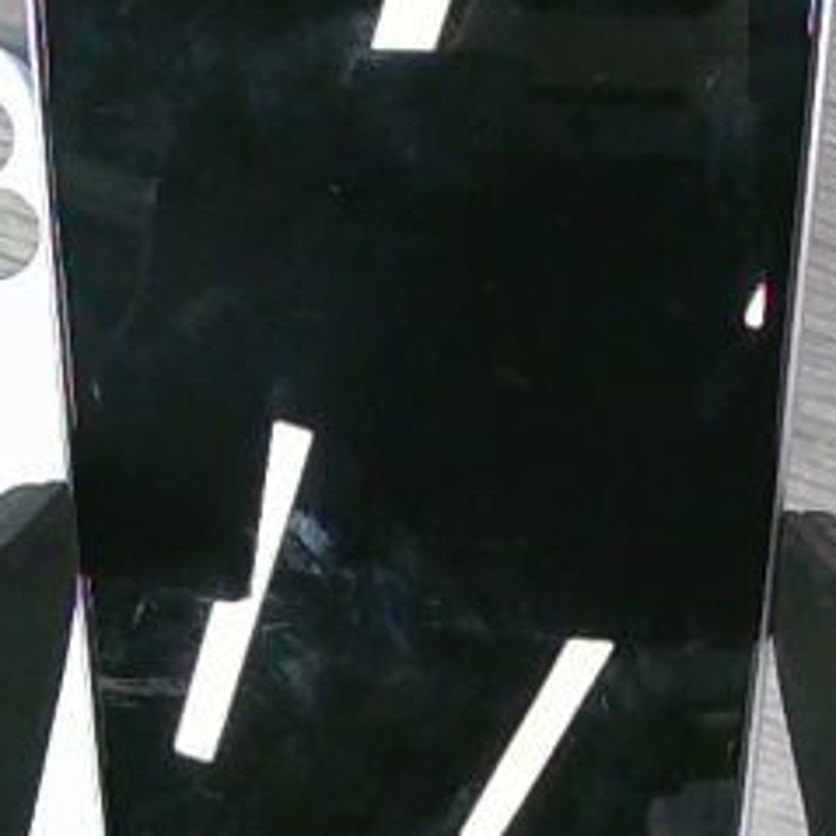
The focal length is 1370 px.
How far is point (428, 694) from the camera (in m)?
0.147
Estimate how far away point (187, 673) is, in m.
0.148
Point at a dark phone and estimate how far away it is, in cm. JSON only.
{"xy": [428, 29], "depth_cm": 12.7}
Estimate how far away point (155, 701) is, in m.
0.150
